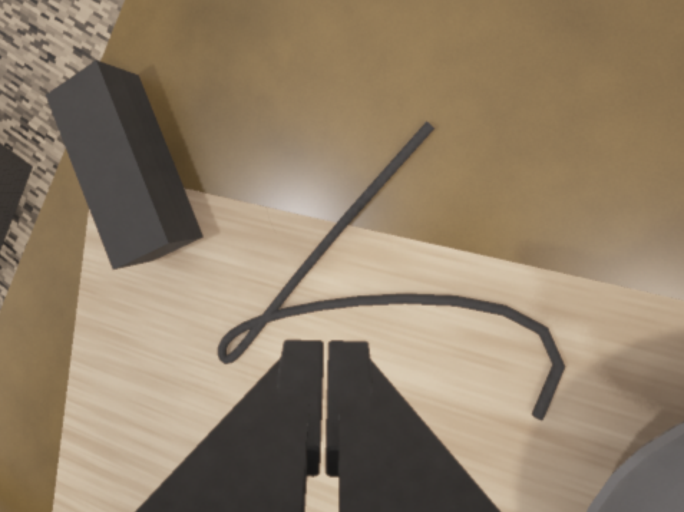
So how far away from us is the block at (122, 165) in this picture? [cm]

approx. 21.5 centimeters

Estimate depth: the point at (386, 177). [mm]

approx. 208 millimeters

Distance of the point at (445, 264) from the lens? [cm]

approx. 21.1 centimeters

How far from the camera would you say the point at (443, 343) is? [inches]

approx. 8.5 inches

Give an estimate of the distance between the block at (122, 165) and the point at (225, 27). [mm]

approx. 89 millimeters

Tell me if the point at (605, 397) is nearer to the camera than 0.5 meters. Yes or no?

yes

